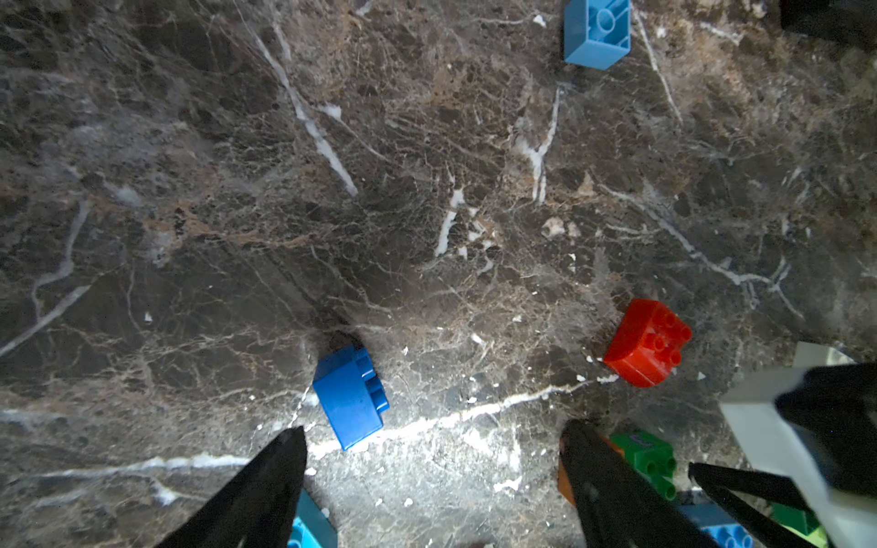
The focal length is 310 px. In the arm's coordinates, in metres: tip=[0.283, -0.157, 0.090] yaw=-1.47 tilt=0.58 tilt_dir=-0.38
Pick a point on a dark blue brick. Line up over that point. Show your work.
Dark blue brick: pixel (351, 396)
Where the gripper would land: (391, 369)
Offset right in the picture: about -0.022 m
Offset up in the picture: about -0.001 m
Picture right, in the arm's axes = (cos(yaw), sin(yaw)) = (cos(-1.47), sin(-1.47)) = (0.101, -0.995)
Picture up, in the arm's axes = (-sin(yaw), cos(yaw)) = (0.995, 0.101)
Move = offset right * picture right + offset up * picture up = -0.022 * (0.101, -0.995) + (-0.001) * (0.995, 0.101) = (-0.003, 0.022) m
Goal = tip + move = (0.283, -0.157) + (-0.003, 0.022) = (0.280, -0.135) m
Distance to move = sqrt((-0.003)^2 + 0.022^2) = 0.022 m
Already lined up (within 0.02 m)? 0.022 >= 0.02, so no
